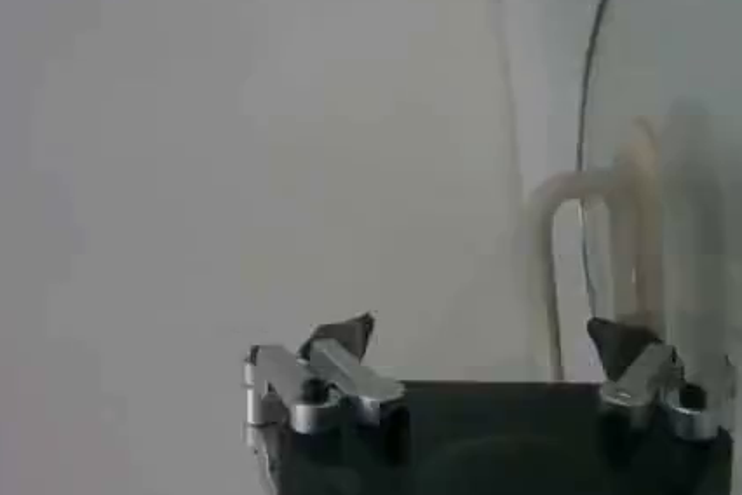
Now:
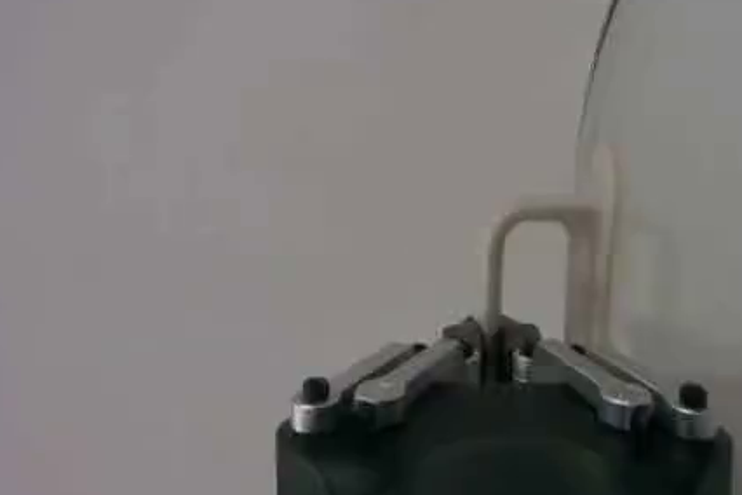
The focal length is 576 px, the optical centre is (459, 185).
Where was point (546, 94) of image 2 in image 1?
[221, 112]
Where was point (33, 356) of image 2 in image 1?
out of view
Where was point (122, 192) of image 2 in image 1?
out of view
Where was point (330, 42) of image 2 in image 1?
out of view
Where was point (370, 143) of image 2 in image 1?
[25, 185]
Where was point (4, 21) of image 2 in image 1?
out of view
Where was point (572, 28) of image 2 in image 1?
[238, 41]
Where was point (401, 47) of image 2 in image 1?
[51, 74]
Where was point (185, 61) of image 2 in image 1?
out of view
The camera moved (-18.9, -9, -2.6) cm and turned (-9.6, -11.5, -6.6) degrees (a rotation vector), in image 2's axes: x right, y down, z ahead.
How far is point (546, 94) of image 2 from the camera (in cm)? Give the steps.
In image 1: (221, 112)
Lens distortion: small
Corrected for the turn = (221, 112) rotated by (9.6, 11.5, 6.6) degrees = (356, -2)
Parallax in x = 356 - 546 = -190 px
Pixels from centre = 356 - 459 = -103 px
Depth = (focal length * move right - pixels from centre * move ahead) / parallax = (576 * (-18.9) - (-103) * (-2.6)) / (-190) = (-10886.4 - 267.8) / (-190) = -11154.2 / (-190) = 58.7 cm
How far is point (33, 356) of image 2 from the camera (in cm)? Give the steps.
In image 1: out of view, so can't triangulate
Estimated depth ≈ 72.5 cm
